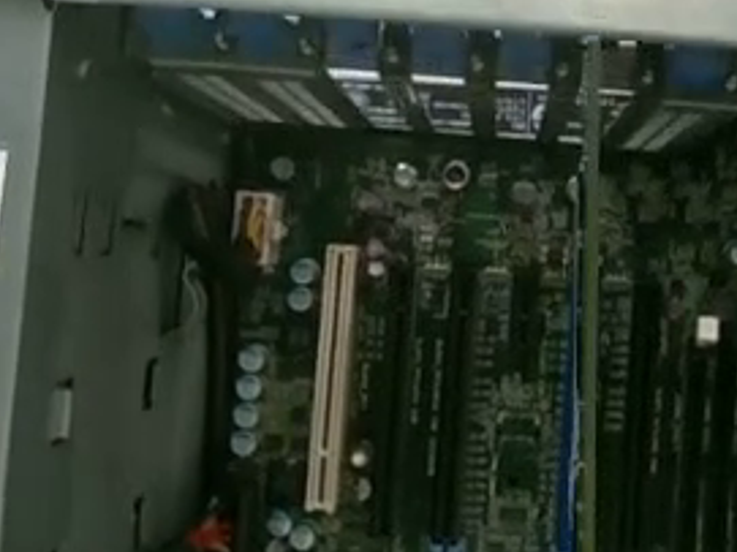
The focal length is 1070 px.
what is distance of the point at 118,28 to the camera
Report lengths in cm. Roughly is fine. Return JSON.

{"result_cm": 26}

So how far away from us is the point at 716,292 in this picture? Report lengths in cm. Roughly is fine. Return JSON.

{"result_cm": 35}

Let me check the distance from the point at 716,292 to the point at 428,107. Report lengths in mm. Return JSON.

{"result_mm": 124}

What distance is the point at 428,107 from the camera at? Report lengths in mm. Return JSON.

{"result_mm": 301}

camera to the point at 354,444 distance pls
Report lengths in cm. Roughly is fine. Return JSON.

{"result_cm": 36}

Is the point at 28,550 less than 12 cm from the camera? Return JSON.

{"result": false}

